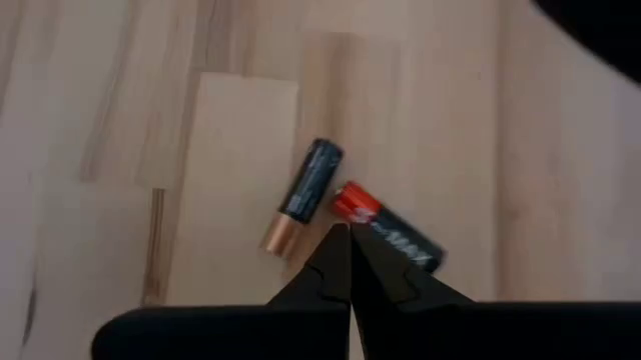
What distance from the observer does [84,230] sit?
12.3cm

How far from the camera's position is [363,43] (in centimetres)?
14.5

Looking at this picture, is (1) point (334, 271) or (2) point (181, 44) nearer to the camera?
(1) point (334, 271)

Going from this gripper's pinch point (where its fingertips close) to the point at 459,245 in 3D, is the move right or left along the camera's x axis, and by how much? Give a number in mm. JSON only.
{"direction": "right", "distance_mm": 49}

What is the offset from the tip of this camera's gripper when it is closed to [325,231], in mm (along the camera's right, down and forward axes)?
(-9, 1, 24)

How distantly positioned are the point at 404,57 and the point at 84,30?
0.14 meters

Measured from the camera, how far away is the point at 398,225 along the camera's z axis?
12.5cm

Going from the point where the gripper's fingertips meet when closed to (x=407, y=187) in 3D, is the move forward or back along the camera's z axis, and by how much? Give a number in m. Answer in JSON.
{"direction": "forward", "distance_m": 0.030}

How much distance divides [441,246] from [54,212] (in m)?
0.15

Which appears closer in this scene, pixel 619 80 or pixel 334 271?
pixel 334 271

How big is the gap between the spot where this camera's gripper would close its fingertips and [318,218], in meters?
0.03

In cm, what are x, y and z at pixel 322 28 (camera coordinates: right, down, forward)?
(0.0, -6.9, 14.4)

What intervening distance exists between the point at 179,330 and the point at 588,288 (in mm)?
177

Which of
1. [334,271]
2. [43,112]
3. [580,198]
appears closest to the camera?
[334,271]

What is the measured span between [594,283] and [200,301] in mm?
171

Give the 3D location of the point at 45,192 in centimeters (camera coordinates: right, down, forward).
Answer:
(-10.6, 0.4, 12.3)

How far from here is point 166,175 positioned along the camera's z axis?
12.9cm

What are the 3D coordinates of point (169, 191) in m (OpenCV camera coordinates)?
(-0.061, 0.003, 0.128)

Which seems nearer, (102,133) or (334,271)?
(334,271)

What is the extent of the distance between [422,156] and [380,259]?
0.08 meters

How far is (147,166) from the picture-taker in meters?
0.13

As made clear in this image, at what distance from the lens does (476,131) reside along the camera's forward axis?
0.482 feet

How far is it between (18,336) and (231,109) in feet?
0.37

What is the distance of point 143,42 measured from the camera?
13.3cm

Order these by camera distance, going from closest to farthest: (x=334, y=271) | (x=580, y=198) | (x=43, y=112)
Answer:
(x=334, y=271) → (x=43, y=112) → (x=580, y=198)

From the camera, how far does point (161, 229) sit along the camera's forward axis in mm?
126

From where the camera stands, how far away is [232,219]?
130 mm
